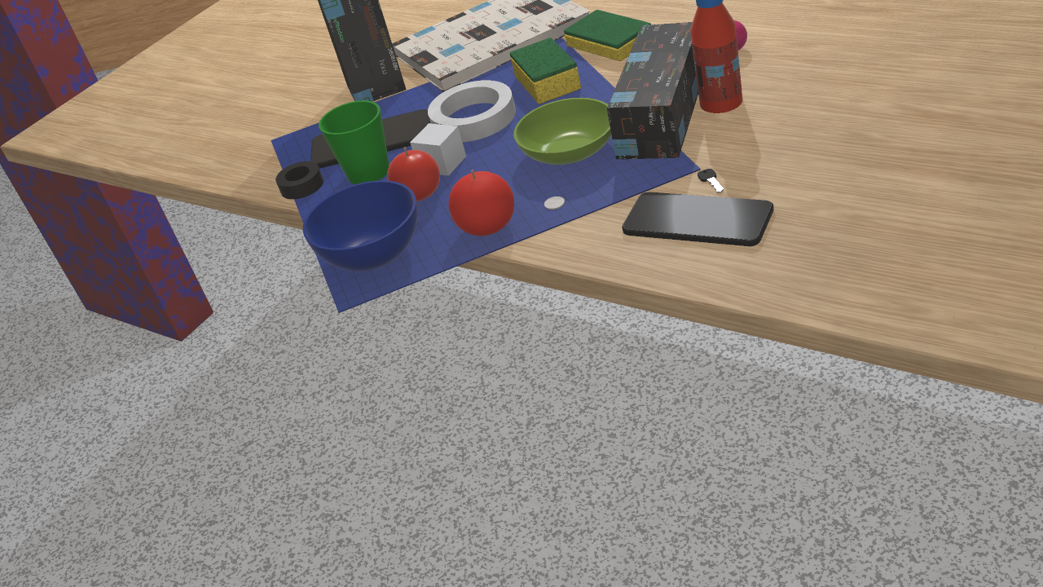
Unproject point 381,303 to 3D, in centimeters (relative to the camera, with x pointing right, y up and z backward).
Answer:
(-31.8, -2.3, -253.1)

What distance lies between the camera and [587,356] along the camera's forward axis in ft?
7.37

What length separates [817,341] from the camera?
3.265 ft

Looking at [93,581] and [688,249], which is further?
[93,581]

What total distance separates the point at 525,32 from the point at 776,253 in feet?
1.99

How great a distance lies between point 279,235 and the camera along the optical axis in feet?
9.35

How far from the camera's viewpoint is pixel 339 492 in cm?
209.9

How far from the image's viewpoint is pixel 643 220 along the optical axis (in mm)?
1154

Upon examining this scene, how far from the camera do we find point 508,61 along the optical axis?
4.970 feet

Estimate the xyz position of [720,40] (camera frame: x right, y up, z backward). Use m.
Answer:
(0.222, 0.283, -1.244)

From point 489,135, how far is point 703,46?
11.19 inches

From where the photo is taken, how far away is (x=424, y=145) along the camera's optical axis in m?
1.30

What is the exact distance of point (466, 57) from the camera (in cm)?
151.1

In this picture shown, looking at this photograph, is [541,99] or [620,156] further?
[541,99]

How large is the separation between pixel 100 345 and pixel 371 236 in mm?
1634

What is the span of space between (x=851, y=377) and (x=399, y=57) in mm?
1029

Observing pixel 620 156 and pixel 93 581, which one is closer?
pixel 620 156
